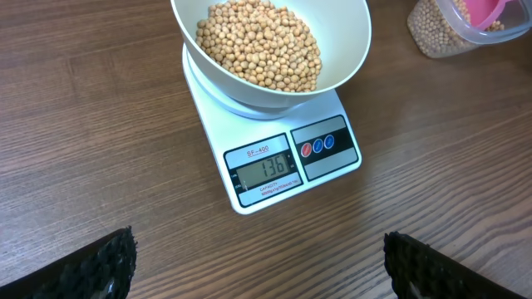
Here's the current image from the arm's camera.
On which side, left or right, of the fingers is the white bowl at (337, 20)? right
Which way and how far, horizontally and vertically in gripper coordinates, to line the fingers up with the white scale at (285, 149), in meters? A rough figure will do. 0.02m right and 0.05m down
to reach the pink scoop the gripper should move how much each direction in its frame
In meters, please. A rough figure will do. 0.27m right, 0.07m up and 0.30m forward
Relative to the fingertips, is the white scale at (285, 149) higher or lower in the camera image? higher
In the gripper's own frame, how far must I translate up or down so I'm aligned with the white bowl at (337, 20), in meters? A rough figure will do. 0.07m up
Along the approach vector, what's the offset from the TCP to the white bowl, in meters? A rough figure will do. 0.22m
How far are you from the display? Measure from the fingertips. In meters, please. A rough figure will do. 0.17m
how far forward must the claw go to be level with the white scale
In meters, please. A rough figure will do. 0.17m
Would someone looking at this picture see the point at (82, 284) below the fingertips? yes
